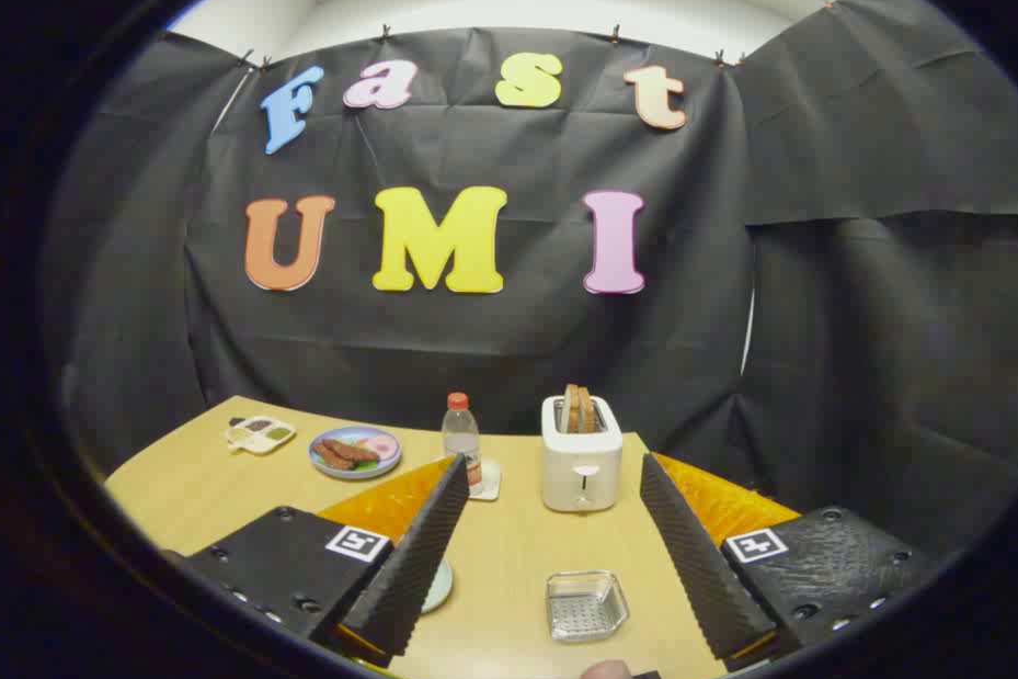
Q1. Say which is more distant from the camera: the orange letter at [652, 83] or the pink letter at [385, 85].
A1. The orange letter

